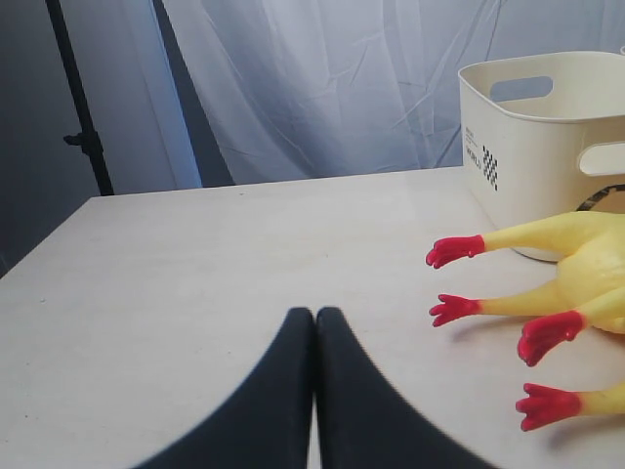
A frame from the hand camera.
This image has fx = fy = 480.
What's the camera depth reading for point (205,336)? 16.6 inches
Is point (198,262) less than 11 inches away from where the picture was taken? No
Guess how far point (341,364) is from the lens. 3.4 inches
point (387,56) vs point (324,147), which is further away Point (324,147)
